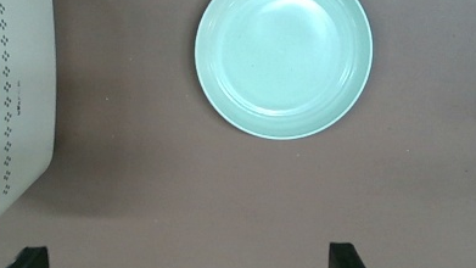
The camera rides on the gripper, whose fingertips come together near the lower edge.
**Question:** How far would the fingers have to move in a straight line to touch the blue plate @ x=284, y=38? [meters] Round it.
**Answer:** 0.40 metres

